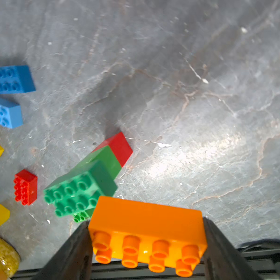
| jaw tip to the orange oblong lego brick at (146, 230) distance | 1.2 cm |
